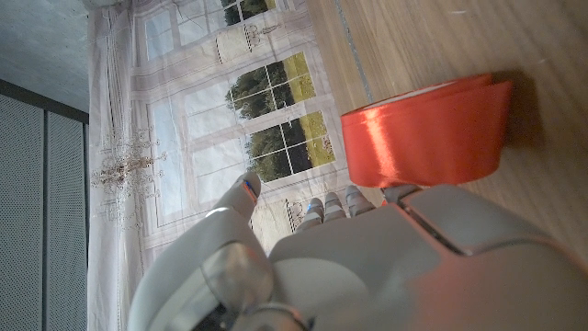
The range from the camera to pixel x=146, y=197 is 25.0 in.
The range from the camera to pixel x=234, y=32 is 27.6 in.
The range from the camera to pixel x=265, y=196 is 22.6 in.
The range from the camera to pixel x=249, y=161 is 23.6 in.
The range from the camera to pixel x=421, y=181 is 4.1 in.
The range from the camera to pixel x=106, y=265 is 23.8 in.
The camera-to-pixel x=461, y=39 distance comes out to 5.2 in.
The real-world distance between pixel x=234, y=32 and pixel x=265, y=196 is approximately 20.9 in.
